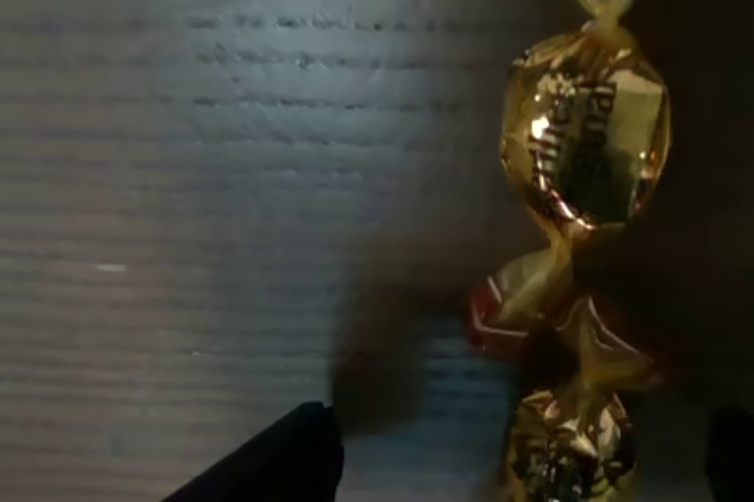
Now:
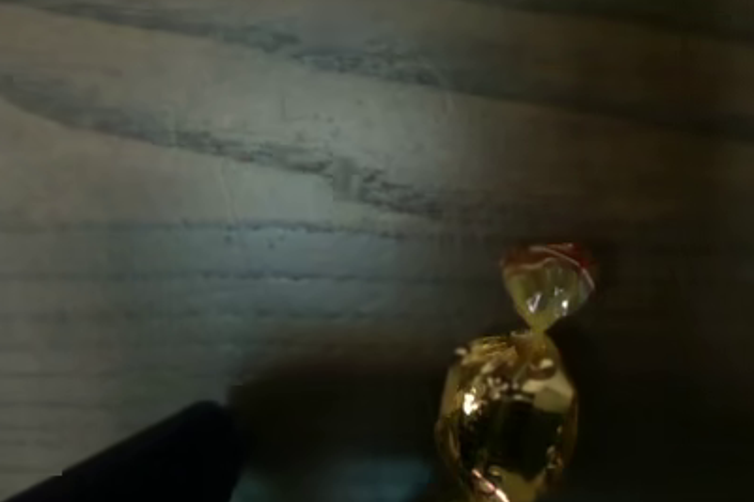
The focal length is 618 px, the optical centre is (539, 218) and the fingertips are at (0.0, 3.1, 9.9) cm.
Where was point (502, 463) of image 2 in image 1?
[585, 180]
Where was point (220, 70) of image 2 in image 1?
out of view
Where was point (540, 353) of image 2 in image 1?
[615, 42]
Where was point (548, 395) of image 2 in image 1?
[631, 86]
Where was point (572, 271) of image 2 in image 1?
out of view
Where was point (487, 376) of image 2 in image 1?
[557, 72]
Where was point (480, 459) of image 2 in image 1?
[559, 176]
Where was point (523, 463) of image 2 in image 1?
[610, 176]
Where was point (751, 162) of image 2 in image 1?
out of view
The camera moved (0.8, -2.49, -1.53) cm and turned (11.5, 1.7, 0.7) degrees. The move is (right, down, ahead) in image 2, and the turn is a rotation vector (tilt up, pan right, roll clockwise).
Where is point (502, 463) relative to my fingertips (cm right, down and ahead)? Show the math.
Same point in image 1: (585, 180)
Lens distortion: small
Corrected for the turn = (585, 180) rotated by (-11.5, -1.7, -0.7) degrees = (567, 304)
Shift in y = 304 − 463 = -159 px
Pixels from centre = 304 − 218 = 86 px
Depth = (focal length × move down − pixels from centre × move ahead) / shift = (618 × (-2.49) − 86 × (-1.53)) / (-159) = (-1538.82 − (-131.58)) / (-159) = -1407.24 / (-159) = 8.9 cm
Right of the camera = (x − centre x) × depth / focal length = (502 − 539) × 8.9 / 618 = -0.5 cm
Down from the camera = (y − centre y) × depth / focal length = (463 − 218) × 8.9 / 618 = 3.5 cm
From the fingertips = (right, down, depth) − fingertips = (-0.5, 3.5, 8.9) − (0.0, 3.1, 9.9) = (-0.5, 0.4, -1.0) cm
Between the fingers? yes
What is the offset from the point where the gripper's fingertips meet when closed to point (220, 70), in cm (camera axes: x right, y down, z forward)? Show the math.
Same point in image 1: out of view, so can't triangulate
Estimated depth ≈ 9.6 cm
Right of the camera = (x − centre x) × depth / focal length = (220 − 539) × 9.6 / 618 = -5.0 cm
Down from the camera = (y − centre y) × depth / focal length = (70 − 218) × 9.6 / 618 = -2.3 cm
From the fingertips = (right, down, depth) − fingertips = (-5.0, -2.3, 9.6) − (0.0, 3.1, 9.9) = (-5.0, -5.4, -0.3) cm
Between the fingers? no
